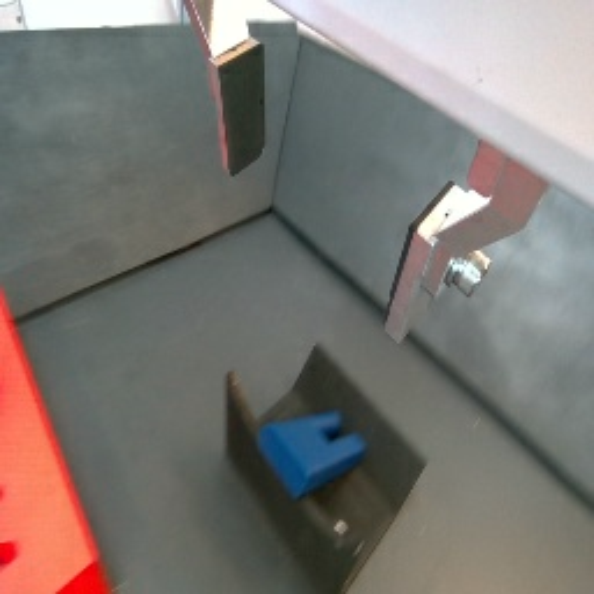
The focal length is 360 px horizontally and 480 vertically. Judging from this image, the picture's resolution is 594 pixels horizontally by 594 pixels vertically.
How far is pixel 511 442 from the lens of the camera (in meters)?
0.35

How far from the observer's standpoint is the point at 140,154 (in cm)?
42.5

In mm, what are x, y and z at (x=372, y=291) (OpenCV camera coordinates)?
(98, -7, 436)

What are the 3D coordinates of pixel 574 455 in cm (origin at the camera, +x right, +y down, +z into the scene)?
(25.6, 10.6, 32.4)

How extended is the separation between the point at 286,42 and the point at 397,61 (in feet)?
1.82

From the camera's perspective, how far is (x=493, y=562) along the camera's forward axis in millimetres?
277

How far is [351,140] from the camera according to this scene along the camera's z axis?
0.49 metres

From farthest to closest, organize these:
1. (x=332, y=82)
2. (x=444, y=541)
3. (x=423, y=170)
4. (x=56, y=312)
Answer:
(x=332, y=82) > (x=423, y=170) > (x=56, y=312) > (x=444, y=541)

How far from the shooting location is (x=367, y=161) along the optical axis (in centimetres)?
47.6

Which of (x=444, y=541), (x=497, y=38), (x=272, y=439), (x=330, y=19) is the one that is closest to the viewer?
(x=497, y=38)

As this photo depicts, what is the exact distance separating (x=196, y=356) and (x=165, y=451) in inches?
3.20

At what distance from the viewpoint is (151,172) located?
431 millimetres

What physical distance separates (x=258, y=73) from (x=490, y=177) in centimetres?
9.9

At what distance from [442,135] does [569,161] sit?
1.404 ft

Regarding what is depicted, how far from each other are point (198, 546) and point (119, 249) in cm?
26.1

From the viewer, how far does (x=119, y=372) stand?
33.6 cm

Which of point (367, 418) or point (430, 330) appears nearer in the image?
point (367, 418)

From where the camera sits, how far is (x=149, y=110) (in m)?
0.43

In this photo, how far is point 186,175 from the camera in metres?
0.46

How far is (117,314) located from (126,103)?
0.19 m

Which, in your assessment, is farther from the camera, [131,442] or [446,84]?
[131,442]

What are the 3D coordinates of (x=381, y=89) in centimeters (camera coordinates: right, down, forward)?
(12.4, -21.4, 49.1)

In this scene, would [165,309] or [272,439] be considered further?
[165,309]
